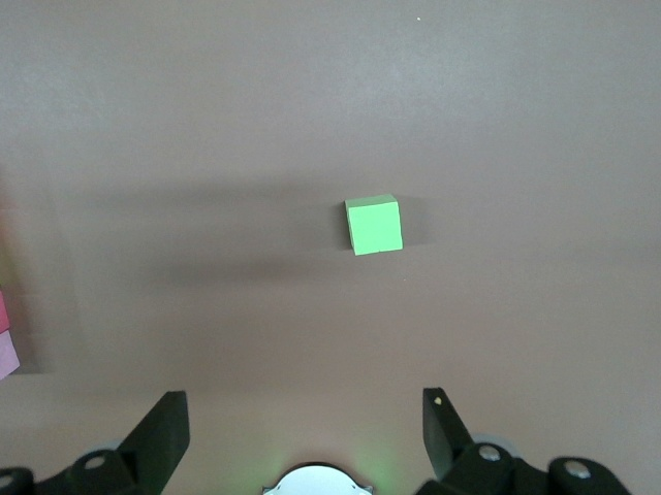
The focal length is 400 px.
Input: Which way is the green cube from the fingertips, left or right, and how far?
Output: Right: 6.5 centimeters.
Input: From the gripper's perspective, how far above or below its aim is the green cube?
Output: Up: 4.6 centimeters.
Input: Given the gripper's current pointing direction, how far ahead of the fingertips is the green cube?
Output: Around 32.4 centimeters.
